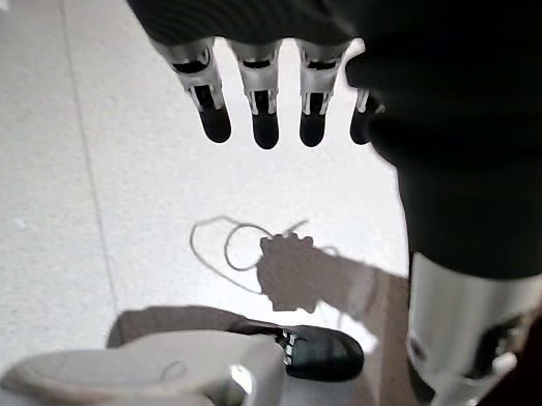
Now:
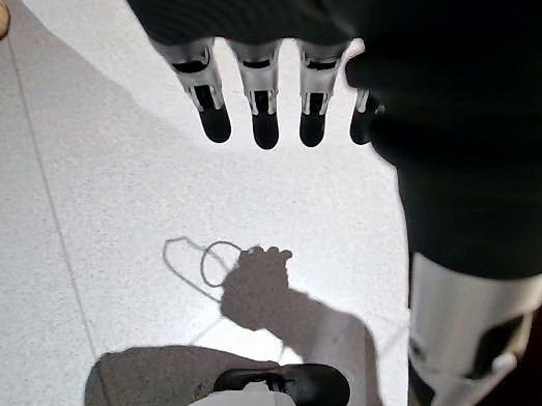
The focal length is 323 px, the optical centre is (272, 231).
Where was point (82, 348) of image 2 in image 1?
[102, 283]
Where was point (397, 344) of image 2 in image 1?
hidden
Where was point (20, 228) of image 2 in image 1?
[53, 163]
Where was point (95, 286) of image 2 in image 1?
[119, 225]
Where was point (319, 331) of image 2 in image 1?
[338, 296]
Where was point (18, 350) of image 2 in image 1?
[42, 278]
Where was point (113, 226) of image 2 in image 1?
[140, 169]
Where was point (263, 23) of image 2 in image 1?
on the gripper
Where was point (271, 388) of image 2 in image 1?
[281, 343]
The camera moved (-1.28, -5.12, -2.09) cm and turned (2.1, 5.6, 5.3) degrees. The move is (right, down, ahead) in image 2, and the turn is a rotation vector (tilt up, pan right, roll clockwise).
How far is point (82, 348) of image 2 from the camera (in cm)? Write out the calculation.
Match in image 1: (102, 283)
Lens distortion: small
Corrected for the turn = (102, 283) rotated by (-2.1, -5.6, -5.3) degrees = (64, 317)
Parallax in y = 317 - 348 = -31 px
Pixels from centre = 317 - 231 = 86 px
Depth = (focal length × move down - pixels from centre × move ahead) / parallax = (323 × (-5.12) - 86 × (-2.09)) / (-31) = (-1653.76 - (-179.74)) / (-31) = -1474.02 / (-31) = 47.5 cm
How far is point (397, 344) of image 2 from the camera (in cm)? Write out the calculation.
Match in image 1: hidden, so can't triangulate
Estimated depth ≈ 51.7 cm
